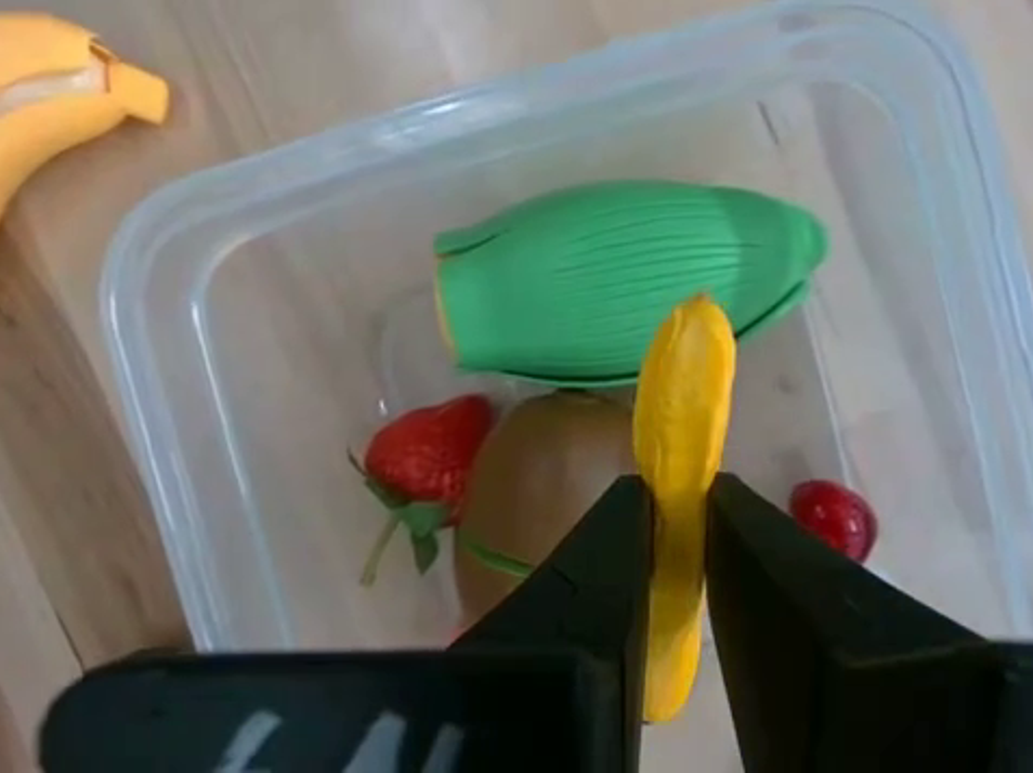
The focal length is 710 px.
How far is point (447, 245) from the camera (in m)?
0.16
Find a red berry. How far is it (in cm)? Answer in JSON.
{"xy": [830, 509], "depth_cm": 18.7}
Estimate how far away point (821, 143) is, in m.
0.18
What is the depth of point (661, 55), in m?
0.19
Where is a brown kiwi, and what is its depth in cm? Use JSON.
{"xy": [555, 449], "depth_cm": 14.9}
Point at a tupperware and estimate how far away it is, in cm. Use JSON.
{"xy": [802, 100], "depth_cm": 18.4}
